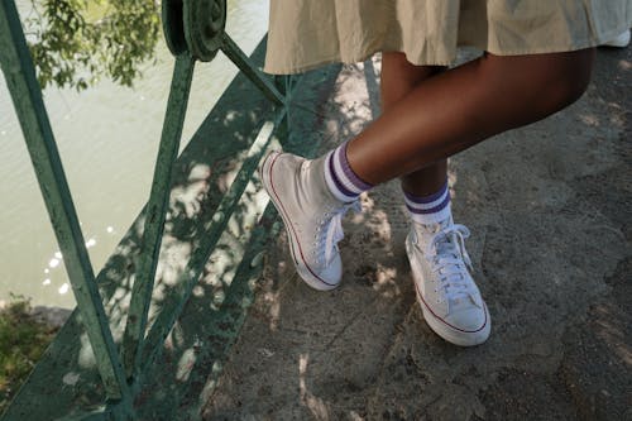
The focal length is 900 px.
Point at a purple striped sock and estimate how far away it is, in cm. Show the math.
Pixel: (343, 176)
Opposite edges: (331, 152), (354, 200)
Span in pixels = √((354 − 331)² + (200 − 152)²) = 53 px
True span ≈ 8.6 cm
Distance from the camera = focal length × true span ÷ span in pixels = 900 × 8.6 ÷ 53 = 146.0 cm
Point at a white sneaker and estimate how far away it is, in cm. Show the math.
Pixel: (307, 216)
Opposite edges: (286, 153), (333, 288)
Span in pixels = √((333 − 286)² + (288 − 153)²) = 143 px
True span ≈ 25.1 cm
Distance from the camera = focal length × true span ÷ span in pixels = 900 × 25.1 ÷ 143 = 158.0 cm
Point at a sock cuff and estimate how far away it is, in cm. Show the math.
Pixel: (349, 168)
Opposite edges: (338, 148), (364, 190)
Span in pixels = √((364 − 338)² + (190 − 148)²) = 49 px
True span ≈ 7.9 cm
Distance from the camera = focal length × true span ÷ span in pixels = 900 × 7.9 ÷ 49 = 145.1 cm
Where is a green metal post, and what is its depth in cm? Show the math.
Pixel: (156, 214)
Opposite edges: (128, 376), (186, 52)
Span in pixels = √((186 − 128)² + (376 − 52)²) = 329 px
True span ≈ 48.9 cm
Distance from the camera = focal length × true span ÷ span in pixels = 900 × 48.9 ÷ 329 = 133.8 cm
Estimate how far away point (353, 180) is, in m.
1.434
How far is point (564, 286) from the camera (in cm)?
160.0
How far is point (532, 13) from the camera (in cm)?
113.0
